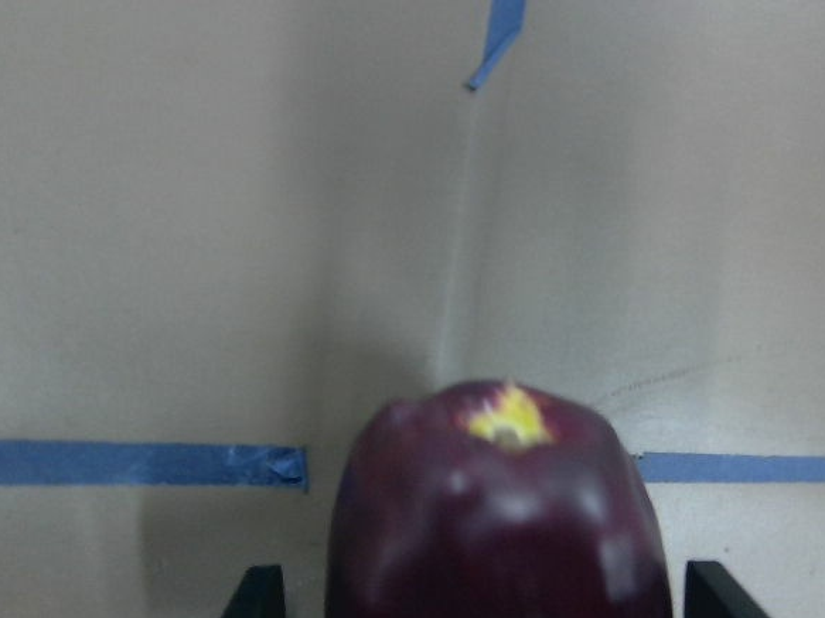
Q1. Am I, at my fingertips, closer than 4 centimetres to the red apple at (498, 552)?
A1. Yes.

